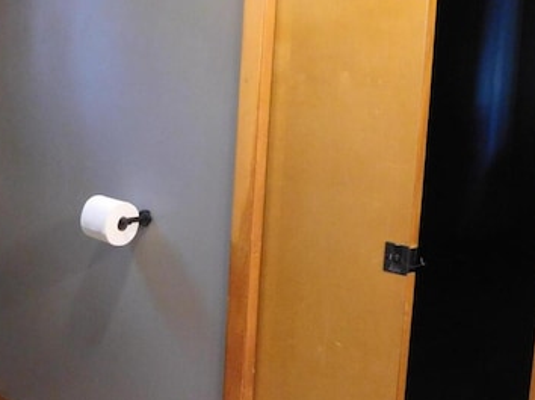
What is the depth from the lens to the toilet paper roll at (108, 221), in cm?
248.0
